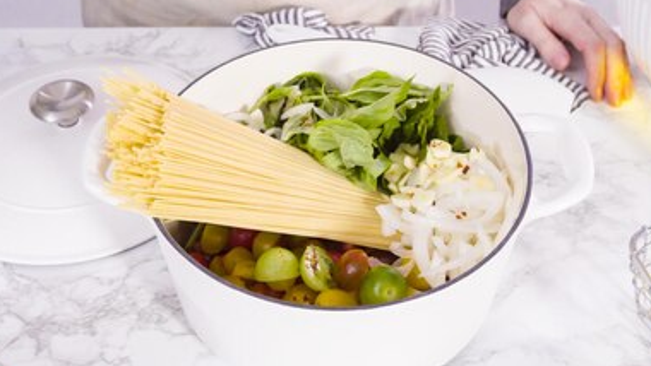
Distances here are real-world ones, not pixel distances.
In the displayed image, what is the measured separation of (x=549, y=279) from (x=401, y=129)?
0.19 m

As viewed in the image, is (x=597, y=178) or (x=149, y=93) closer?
(x=149, y=93)

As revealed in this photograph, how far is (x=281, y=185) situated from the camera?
2.21 feet

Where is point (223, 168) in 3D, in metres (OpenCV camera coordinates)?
(-0.08, -0.01, 0.66)

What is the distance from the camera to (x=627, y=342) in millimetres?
724

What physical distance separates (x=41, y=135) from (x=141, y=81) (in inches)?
8.2

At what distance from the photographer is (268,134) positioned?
0.74 meters

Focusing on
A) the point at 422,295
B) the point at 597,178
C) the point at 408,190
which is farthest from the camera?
the point at 597,178

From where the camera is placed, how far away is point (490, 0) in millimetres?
2229

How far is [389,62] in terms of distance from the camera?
0.76 meters

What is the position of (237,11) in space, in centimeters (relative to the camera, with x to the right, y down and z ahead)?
(-11, -22, 111)

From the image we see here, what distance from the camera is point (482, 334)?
0.73 metres

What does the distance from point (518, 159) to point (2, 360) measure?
44cm

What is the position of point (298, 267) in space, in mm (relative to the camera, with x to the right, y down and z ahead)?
(-20, 64, 659)

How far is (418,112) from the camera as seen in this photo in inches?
28.8

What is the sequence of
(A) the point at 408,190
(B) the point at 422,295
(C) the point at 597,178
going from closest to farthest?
(B) the point at 422,295, (A) the point at 408,190, (C) the point at 597,178

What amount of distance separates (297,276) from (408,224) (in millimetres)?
94

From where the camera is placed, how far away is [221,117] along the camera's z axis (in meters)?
0.70

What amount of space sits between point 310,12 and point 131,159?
0.44 m

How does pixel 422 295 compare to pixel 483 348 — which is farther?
pixel 483 348

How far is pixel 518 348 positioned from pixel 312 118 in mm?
254

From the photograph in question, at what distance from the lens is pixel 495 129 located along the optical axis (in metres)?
0.71
